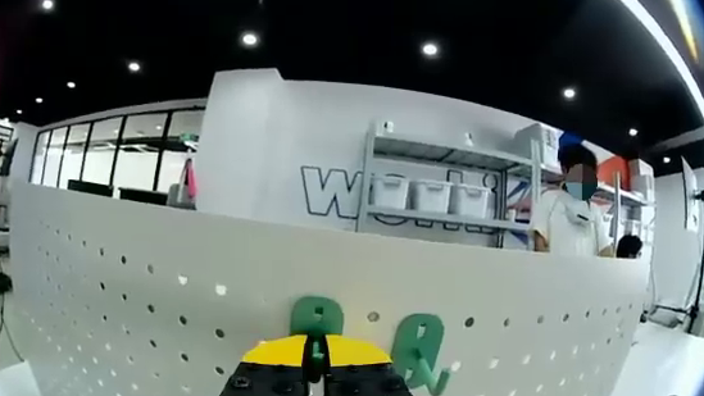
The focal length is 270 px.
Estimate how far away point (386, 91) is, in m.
2.545
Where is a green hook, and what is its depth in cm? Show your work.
Position in the image: (316, 314)
Edges: (290, 315), (343, 315)
Apparent span = 343 - 290 = 53 px
Physical span: about 2.5 cm
Depth = focal length * physical span / apparent span = 270 * 2.5 / 53 = 12.7 cm
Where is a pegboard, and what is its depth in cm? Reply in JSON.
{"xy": [132, 303], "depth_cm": 13.9}
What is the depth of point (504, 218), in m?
2.231
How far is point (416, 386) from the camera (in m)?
0.113
